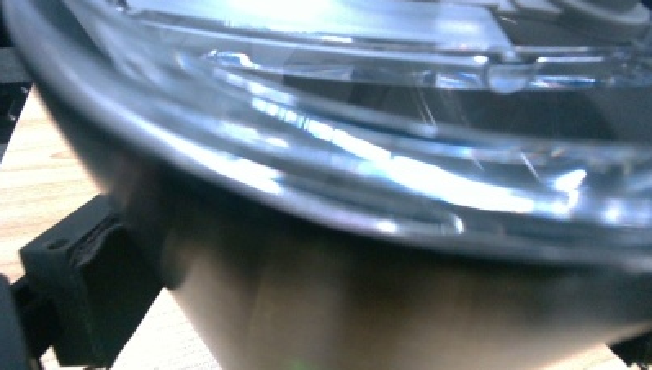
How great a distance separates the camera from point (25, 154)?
0.752ft

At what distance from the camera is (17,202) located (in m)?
0.207

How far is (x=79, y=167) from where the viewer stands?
22.5cm

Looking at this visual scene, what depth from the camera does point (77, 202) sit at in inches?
8.20

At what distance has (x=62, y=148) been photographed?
23.5 centimetres

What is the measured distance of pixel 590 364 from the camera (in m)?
0.167

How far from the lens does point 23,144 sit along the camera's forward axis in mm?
234

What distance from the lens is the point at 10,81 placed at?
1233 mm
